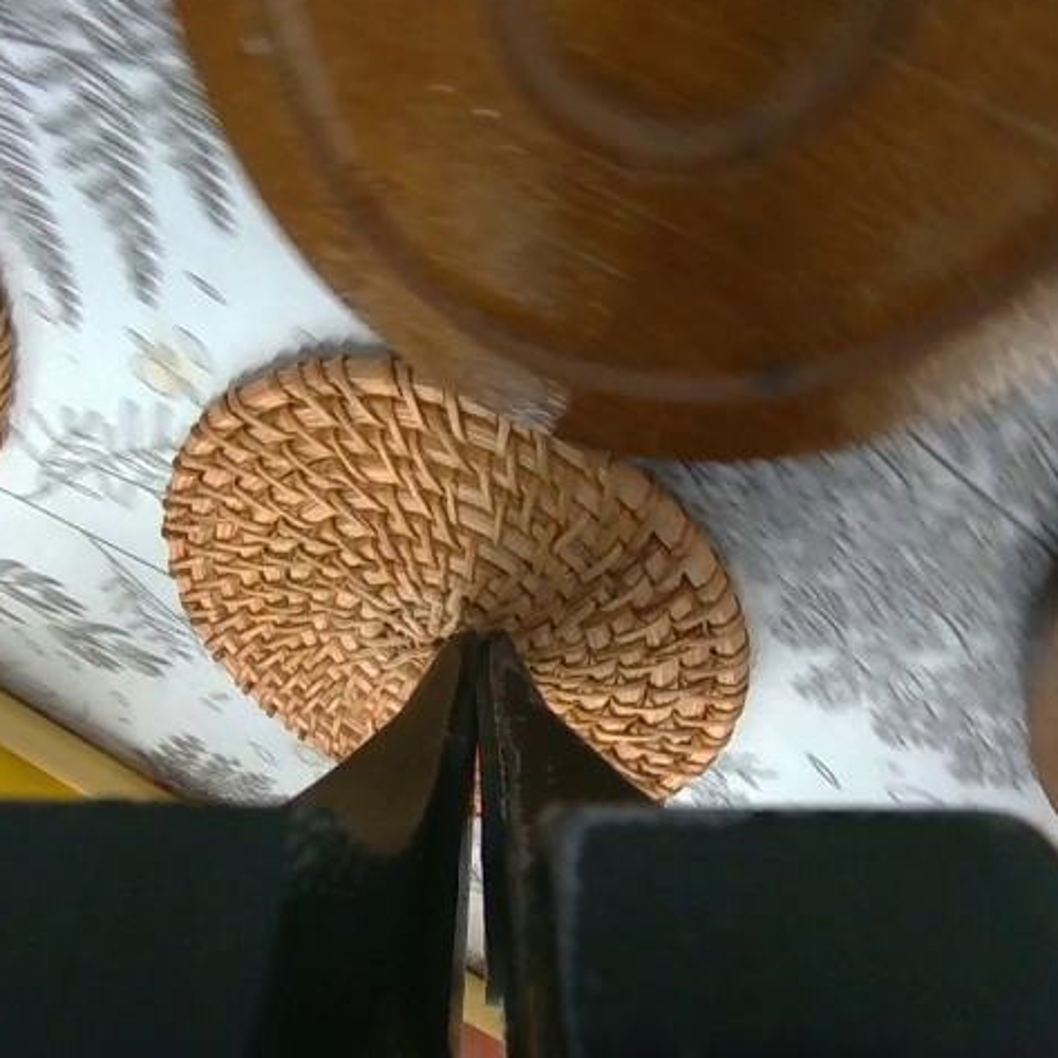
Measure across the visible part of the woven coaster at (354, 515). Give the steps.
True size: about 10.1 cm
Edges: (175, 475), (731, 722)
Size in the image = sqrt((731 - 175)^2 + (722 - 475)^2) = 608 px
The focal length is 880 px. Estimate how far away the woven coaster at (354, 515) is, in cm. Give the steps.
Distance from the camera = focal length * true size / size in the image = 880 * 10.1 / 608 = 14.6 cm
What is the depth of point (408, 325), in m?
0.112
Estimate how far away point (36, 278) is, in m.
0.138
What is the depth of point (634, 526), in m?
0.123
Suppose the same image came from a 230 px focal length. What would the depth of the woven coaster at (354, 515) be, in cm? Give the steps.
Distance from the camera = focal length * true size / size in the image = 230 * 10.1 / 608 = 3.8 cm
